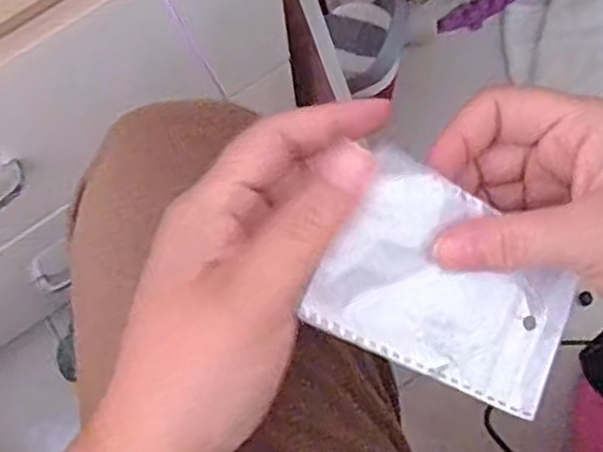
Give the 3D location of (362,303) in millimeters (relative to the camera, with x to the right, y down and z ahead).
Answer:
(22, 28, 257)

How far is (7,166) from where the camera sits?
0.475 metres

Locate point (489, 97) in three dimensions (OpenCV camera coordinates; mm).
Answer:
(71, -49, 265)

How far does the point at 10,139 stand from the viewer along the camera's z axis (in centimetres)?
47.9

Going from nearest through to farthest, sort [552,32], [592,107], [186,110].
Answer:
1. [592,107]
2. [186,110]
3. [552,32]

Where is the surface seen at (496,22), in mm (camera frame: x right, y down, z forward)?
(241, -251, 869)

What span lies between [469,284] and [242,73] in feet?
1.406

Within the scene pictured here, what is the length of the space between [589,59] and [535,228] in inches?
25.89

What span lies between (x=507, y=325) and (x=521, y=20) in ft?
2.250

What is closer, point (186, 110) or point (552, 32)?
point (186, 110)

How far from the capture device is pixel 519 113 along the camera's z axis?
264 millimetres

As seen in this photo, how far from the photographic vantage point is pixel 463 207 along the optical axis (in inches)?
10.48

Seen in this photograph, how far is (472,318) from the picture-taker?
10.54 inches

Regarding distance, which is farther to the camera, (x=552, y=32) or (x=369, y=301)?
(x=552, y=32)

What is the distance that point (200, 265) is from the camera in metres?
0.230

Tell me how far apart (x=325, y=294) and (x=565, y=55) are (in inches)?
26.50

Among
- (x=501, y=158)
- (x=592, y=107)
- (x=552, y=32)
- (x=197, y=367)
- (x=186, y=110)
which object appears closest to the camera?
(x=197, y=367)

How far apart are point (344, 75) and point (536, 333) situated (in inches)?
16.99

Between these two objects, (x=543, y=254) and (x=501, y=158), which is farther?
(x=501, y=158)

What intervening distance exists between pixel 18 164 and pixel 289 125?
286mm

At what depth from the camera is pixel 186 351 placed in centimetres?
22.2

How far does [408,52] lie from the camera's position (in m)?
0.833

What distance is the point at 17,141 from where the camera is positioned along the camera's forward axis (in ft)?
1.585
